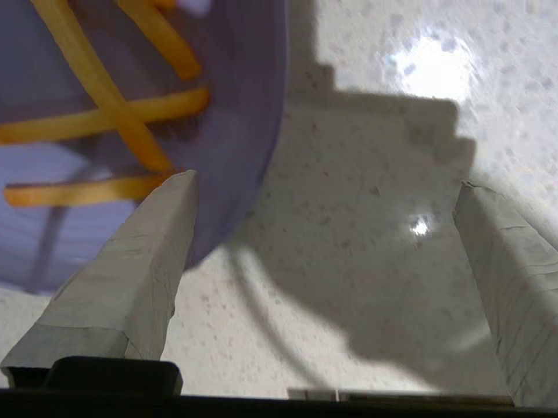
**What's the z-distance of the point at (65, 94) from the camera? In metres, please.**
Roughly 0.14 m

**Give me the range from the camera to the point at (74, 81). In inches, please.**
Roughly 5 in

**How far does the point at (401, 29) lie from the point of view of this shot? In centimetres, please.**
Roughly 11 cm

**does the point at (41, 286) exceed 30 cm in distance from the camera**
No

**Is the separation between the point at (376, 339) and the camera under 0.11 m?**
No

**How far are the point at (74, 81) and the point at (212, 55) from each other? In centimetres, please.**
Roughly 5 cm

